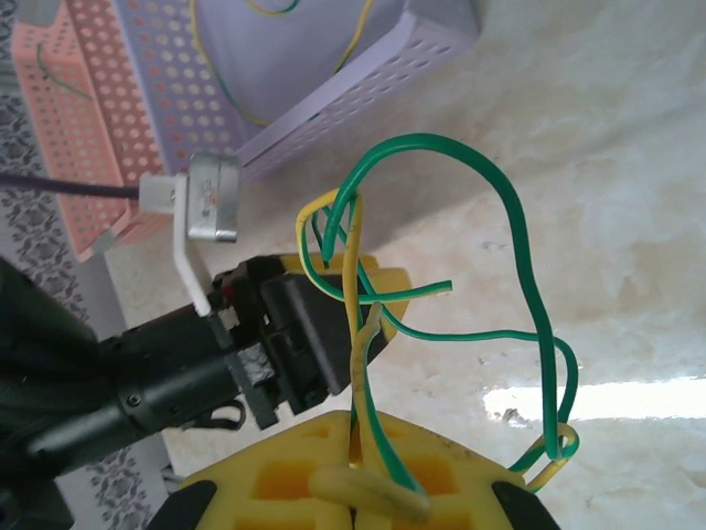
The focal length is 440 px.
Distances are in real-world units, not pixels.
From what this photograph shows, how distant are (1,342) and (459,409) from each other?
0.877 ft

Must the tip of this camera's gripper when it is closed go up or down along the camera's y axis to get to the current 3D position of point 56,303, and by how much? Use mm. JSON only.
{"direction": "up", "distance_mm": 21}

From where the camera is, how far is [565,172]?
232 millimetres

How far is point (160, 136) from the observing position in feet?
1.15

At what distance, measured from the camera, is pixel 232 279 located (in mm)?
221

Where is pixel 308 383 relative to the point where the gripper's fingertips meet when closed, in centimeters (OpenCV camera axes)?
(-2.2, 1.9, 11.3)

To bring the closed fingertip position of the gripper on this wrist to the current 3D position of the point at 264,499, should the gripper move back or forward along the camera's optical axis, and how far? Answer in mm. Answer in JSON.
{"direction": "back", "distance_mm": 30}

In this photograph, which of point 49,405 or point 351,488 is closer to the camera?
point 351,488

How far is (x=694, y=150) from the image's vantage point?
0.640 ft

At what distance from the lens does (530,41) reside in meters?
0.23

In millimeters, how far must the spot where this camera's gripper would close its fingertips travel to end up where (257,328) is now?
119

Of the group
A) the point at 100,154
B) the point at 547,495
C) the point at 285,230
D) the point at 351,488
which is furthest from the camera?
the point at 100,154

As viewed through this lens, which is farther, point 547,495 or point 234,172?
point 547,495

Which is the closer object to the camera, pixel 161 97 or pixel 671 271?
pixel 671 271

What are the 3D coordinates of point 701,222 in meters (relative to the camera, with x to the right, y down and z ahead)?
(0.161, -0.022, 0.199)

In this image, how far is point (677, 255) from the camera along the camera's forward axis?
0.680ft

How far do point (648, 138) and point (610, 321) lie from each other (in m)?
0.10

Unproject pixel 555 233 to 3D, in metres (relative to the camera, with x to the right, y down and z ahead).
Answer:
(0.114, -0.020, 0.243)

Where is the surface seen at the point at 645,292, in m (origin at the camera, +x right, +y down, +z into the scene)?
(0.149, 0.011, 0.219)

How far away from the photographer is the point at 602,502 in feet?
0.84

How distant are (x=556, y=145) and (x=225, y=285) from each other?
0.19m

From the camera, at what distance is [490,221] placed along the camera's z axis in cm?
26.7

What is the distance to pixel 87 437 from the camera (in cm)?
20.1

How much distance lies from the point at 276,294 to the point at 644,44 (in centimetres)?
20.5

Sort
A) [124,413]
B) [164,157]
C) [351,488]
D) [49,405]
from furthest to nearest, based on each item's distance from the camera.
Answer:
[164,157], [124,413], [49,405], [351,488]

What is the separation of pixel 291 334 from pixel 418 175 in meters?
0.15

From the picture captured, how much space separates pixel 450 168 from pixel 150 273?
49.4cm
